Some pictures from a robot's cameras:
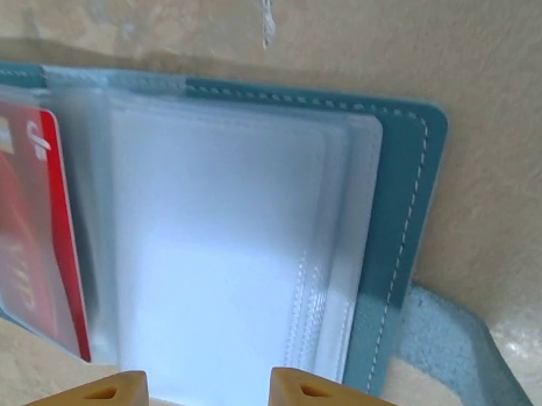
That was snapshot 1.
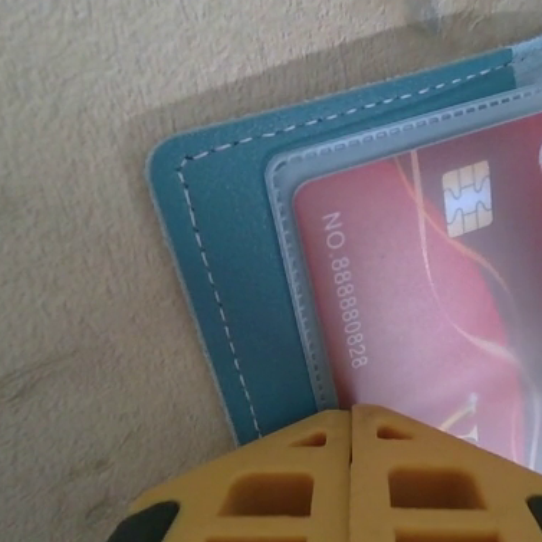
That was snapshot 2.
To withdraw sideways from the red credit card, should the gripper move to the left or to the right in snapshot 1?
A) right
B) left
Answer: A)
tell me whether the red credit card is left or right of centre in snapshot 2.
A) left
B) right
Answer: B)
